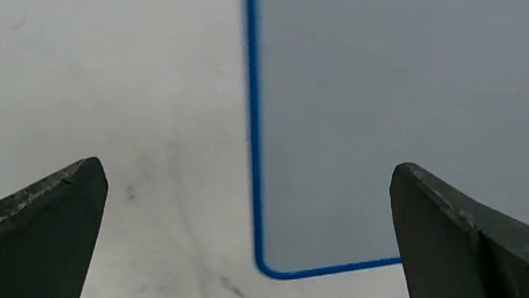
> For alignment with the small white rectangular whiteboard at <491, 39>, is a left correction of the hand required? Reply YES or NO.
NO.
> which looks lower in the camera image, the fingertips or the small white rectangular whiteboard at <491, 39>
The fingertips.
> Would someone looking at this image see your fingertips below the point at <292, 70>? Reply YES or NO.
YES.
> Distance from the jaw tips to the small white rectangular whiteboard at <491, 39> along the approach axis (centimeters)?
9.6 cm.
